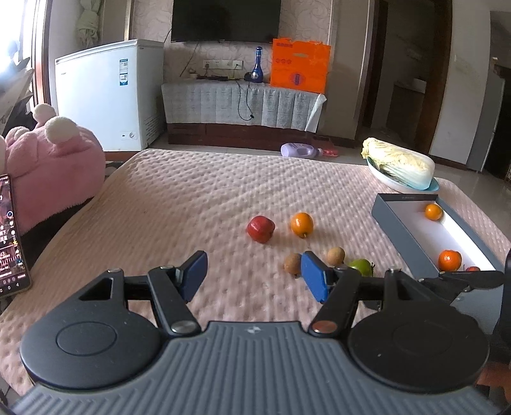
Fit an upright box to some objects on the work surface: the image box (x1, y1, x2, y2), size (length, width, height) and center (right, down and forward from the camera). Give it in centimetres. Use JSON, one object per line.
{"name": "red apple", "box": [246, 215, 275, 244], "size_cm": [3.2, 2.5, 2.7], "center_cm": [0.6, 3.1, 31.3]}

